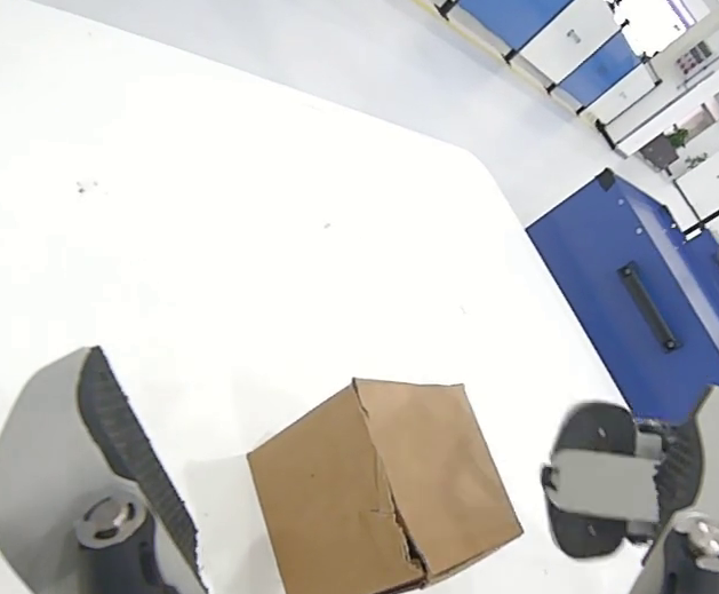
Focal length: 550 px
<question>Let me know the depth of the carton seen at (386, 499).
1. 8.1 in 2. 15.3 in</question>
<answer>1.</answer>
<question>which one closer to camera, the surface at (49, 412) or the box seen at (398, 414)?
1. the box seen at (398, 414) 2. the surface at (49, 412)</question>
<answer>2.</answer>
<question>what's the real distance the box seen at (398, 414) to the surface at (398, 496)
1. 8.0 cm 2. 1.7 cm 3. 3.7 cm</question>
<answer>3.</answer>
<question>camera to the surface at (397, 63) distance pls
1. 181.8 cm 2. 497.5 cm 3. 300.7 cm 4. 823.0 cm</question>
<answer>3.</answer>
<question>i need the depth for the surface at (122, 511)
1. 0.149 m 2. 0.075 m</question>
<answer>2.</answer>
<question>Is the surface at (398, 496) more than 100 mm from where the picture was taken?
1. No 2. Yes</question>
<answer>2.</answer>
